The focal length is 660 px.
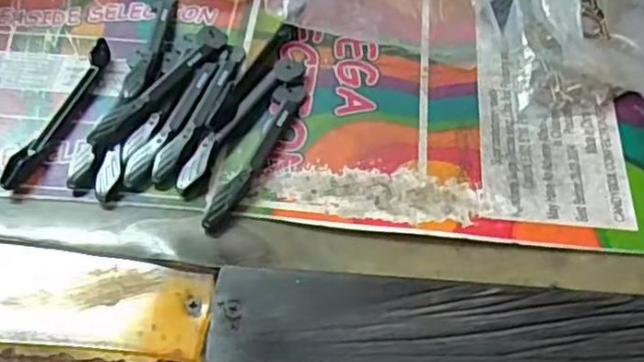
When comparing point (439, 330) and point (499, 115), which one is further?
point (499, 115)

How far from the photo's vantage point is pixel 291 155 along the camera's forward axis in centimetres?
34.6

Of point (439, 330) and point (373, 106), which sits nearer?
point (439, 330)

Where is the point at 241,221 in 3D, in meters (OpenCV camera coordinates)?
(-0.039, 0.020, 0.317)

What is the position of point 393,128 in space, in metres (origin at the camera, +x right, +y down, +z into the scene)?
(0.038, -0.028, 0.358)

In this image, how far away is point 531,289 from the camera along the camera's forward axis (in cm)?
29.0

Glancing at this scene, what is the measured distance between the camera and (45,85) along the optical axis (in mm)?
374

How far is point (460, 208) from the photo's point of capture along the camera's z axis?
326mm

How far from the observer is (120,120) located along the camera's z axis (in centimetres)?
33.6

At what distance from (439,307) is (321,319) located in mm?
52

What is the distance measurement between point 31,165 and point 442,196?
21.0 cm

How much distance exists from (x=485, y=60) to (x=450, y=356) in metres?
0.188

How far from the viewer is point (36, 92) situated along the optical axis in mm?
371

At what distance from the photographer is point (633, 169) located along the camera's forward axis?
0.344 m

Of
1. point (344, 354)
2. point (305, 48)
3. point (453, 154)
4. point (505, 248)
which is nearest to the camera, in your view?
point (344, 354)

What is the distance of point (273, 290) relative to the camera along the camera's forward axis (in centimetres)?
28.8

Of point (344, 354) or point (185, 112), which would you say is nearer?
point (344, 354)

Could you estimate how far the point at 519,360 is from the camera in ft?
0.895

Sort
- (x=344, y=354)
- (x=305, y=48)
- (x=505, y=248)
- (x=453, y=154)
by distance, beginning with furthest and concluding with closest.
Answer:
(x=305, y=48) → (x=453, y=154) → (x=505, y=248) → (x=344, y=354)

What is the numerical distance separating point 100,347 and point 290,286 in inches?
3.39

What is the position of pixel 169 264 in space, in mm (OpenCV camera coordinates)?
(-71, 39, 301)

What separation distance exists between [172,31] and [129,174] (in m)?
0.118
